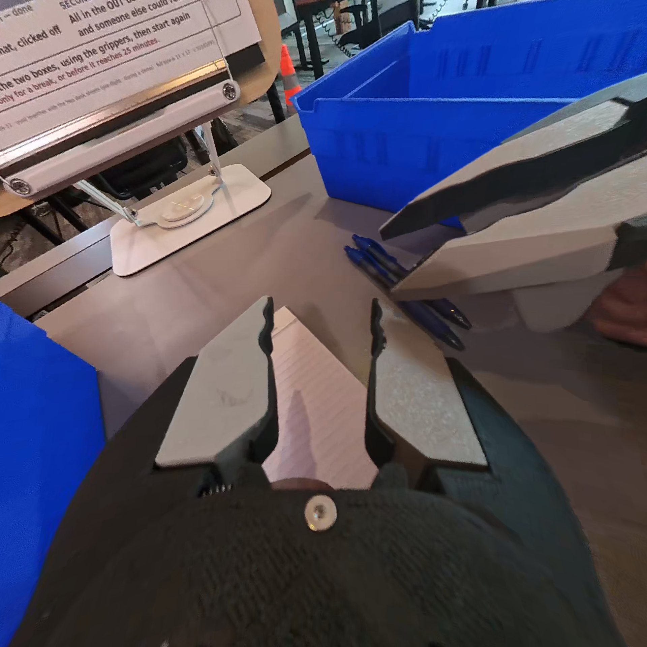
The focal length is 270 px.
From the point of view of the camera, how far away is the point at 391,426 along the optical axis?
0.070 metres

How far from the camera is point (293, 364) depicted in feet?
0.677

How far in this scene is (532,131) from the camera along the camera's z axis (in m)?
0.121

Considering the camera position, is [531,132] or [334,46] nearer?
[531,132]

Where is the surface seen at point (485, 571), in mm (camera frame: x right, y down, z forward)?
(26, 39, 43)

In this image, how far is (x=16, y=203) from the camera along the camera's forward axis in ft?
0.768

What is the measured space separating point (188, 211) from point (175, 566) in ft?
1.363

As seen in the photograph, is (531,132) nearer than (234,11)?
Yes

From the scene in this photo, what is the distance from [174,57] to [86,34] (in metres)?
0.059

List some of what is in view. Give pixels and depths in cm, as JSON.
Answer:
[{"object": "pens", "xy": [430, 320], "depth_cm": 19.2}, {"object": "notepad", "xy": [315, 395], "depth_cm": 18.8}]

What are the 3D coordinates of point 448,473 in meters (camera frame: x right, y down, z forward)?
(0.027, 0.033, 0.060)

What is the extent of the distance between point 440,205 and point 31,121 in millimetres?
315

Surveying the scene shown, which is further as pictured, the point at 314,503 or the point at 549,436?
the point at 549,436

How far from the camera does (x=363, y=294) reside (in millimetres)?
231

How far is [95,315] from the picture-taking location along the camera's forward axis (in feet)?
0.990

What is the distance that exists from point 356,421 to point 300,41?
510.6 centimetres

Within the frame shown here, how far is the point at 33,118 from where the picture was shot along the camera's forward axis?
21.3cm

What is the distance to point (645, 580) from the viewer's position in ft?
0.360
